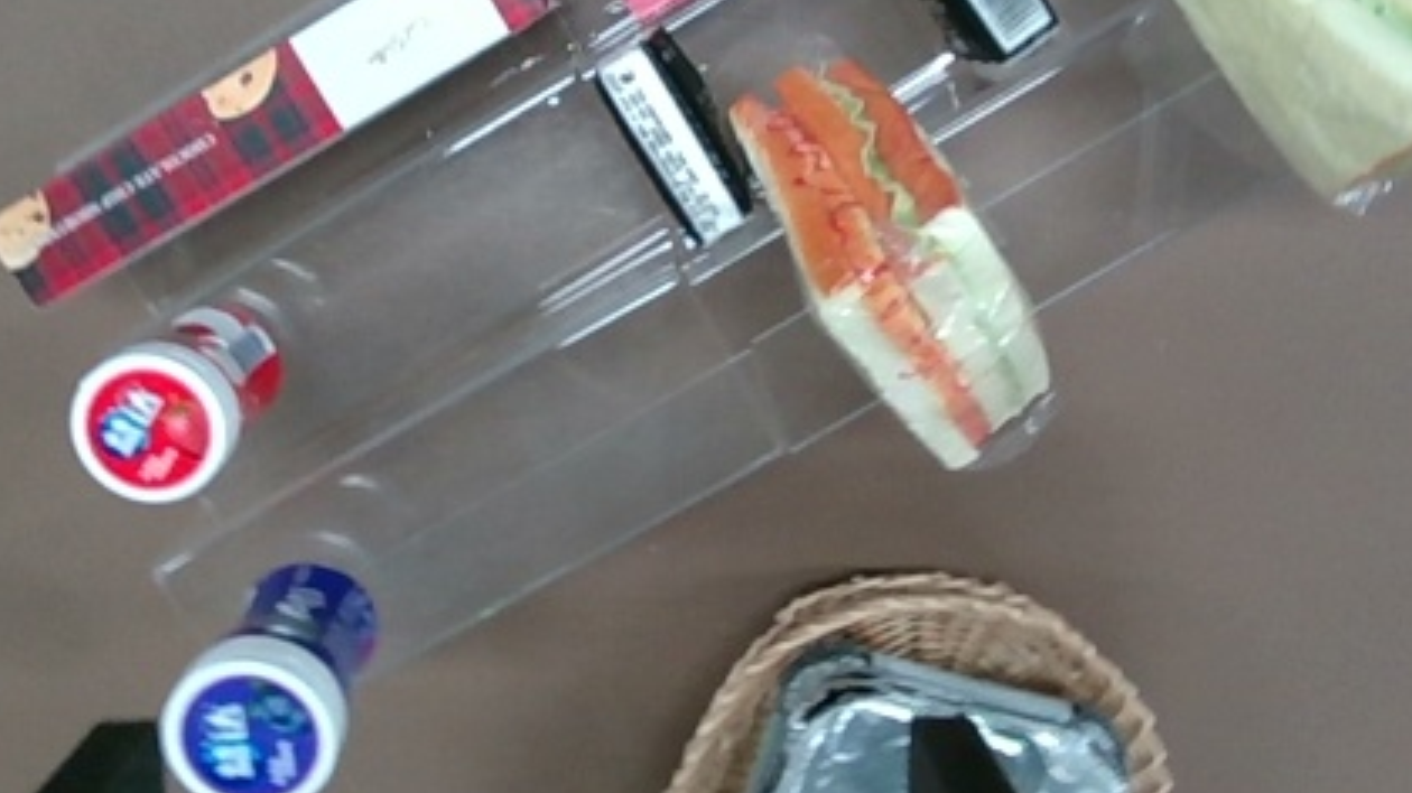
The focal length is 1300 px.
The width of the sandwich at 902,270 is 5.1 centimetres.
